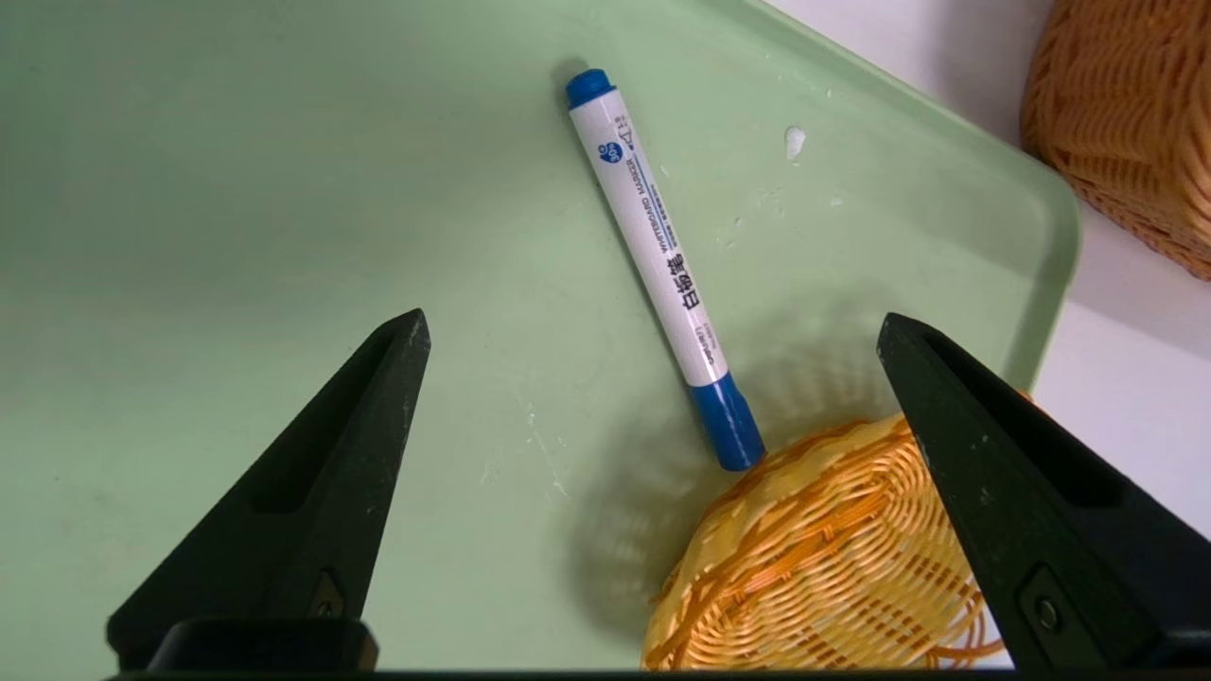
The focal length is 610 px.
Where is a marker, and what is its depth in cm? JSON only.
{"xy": [594, 100], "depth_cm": 17.9}
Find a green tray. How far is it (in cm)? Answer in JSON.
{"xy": [296, 168], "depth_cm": 16.7}
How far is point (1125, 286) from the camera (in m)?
0.310
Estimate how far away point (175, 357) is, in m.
0.165
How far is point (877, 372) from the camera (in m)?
0.257
